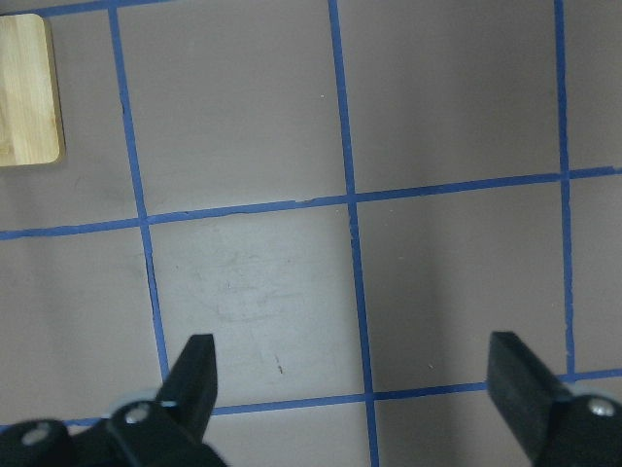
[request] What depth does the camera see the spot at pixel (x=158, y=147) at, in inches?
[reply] The depth is 20.3 in.
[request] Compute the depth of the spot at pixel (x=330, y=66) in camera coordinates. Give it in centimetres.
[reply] It's roughly 50.8 cm from the lens.
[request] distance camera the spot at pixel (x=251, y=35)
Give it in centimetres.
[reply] It's roughly 50.7 cm from the lens.
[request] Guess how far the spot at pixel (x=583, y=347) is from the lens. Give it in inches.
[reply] I'd say 20.7 in.
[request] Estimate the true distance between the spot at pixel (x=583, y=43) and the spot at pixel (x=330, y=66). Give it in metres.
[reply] About 0.291 m.
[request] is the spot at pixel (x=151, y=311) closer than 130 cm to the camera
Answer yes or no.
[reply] yes
